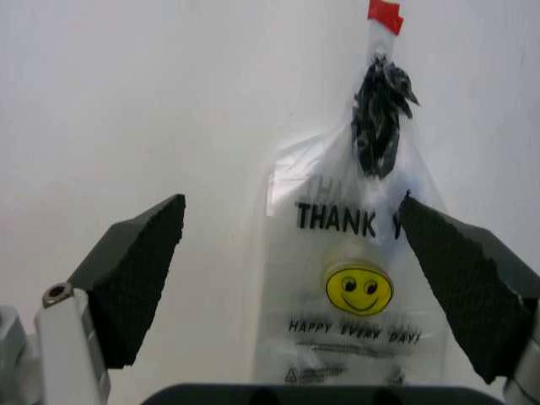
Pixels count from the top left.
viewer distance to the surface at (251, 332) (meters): 0.453
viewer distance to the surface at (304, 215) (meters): 0.408
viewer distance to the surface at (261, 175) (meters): 0.427
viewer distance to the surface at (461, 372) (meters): 0.514
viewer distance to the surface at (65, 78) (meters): 0.389
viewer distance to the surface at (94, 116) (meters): 0.398
